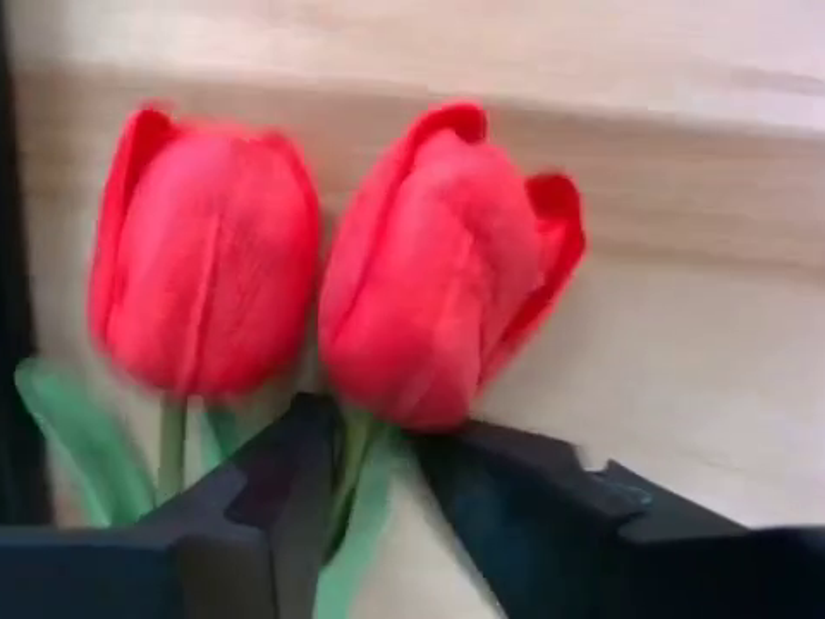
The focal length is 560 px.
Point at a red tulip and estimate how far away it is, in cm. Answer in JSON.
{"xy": [458, 241], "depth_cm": 7.5}
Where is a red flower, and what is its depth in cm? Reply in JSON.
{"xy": [205, 255], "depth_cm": 8.1}
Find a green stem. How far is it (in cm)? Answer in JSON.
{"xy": [171, 439], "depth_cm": 11.2}
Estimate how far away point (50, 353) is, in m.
0.117
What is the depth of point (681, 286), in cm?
8.5
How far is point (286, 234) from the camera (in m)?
0.083
